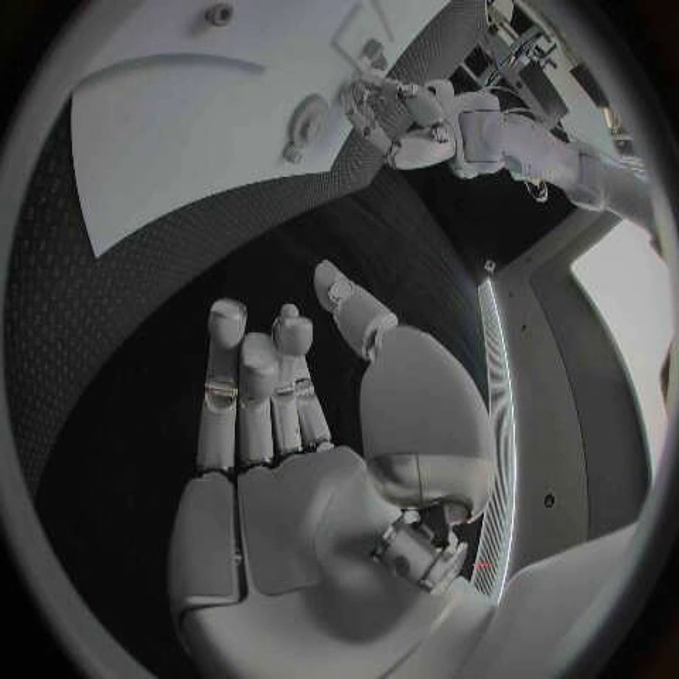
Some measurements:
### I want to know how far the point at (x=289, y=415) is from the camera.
Approximately 4.0 inches.

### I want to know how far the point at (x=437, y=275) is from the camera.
Approximately 65.3 inches.

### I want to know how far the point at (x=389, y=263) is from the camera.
Approximately 53.3 inches.

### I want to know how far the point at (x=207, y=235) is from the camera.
Approximately 7.7 inches.

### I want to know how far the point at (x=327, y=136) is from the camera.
Approximately 9.6 inches.

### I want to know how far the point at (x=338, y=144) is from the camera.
Approximately 11.4 inches.

